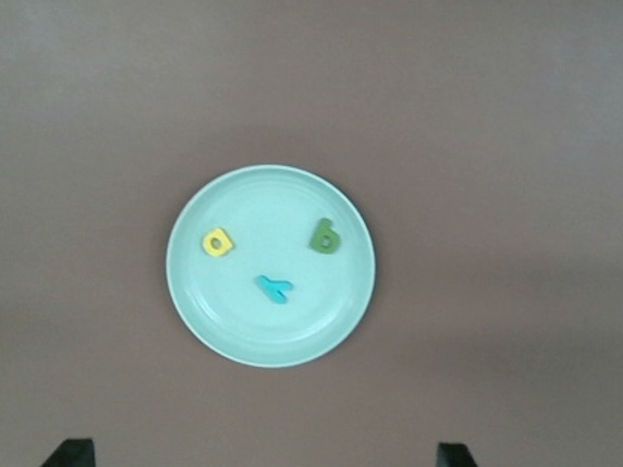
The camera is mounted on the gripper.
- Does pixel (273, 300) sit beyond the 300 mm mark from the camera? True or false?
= True
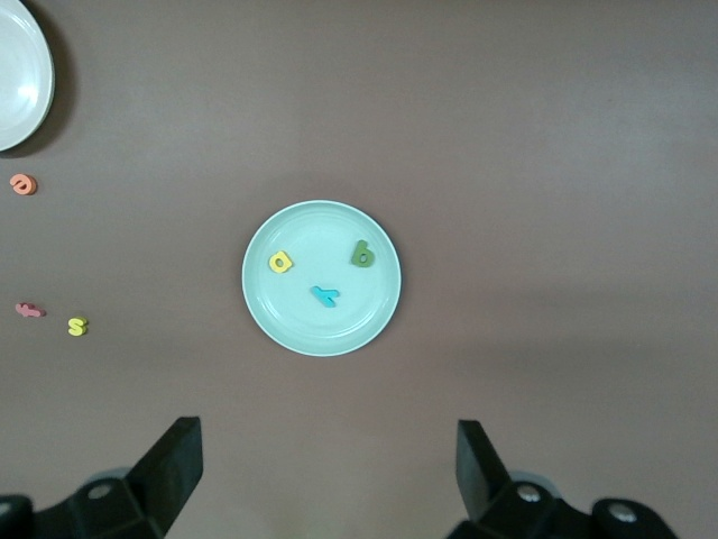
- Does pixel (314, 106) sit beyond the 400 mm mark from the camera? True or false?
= True
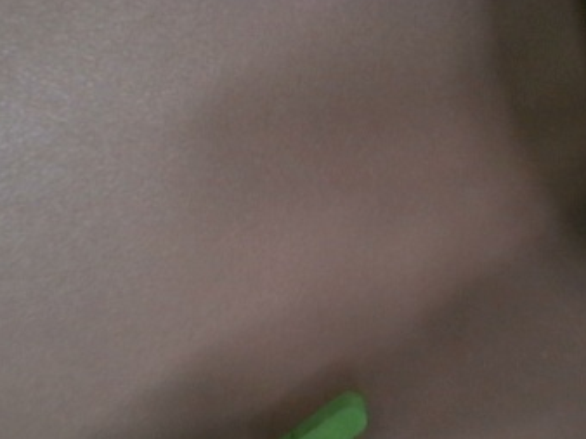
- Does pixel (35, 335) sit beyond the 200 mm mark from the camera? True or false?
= False
